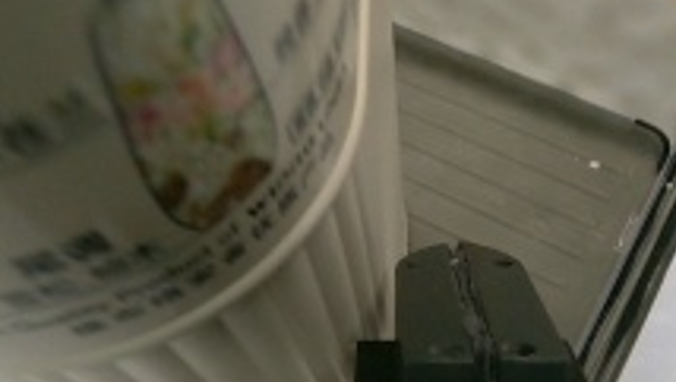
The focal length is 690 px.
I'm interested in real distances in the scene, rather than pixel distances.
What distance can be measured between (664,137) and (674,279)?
0.139 feet

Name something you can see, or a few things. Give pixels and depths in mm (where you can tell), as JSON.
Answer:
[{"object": "cream bottle", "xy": [45, 121]}, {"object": "basket", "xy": [548, 168], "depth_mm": 194}]

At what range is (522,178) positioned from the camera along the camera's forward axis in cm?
19.3

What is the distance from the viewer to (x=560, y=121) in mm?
201

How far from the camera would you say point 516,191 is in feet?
0.628

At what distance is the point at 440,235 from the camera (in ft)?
0.614

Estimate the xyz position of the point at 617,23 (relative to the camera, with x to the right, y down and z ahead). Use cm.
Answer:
(7.3, -4.3, 17.8)

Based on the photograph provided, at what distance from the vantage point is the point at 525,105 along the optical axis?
206 mm

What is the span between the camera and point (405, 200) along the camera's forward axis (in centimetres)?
19.5

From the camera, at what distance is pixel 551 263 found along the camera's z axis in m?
0.179

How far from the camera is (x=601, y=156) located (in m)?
0.193

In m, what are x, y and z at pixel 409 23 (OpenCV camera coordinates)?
(0.023, -0.053, 0.226)
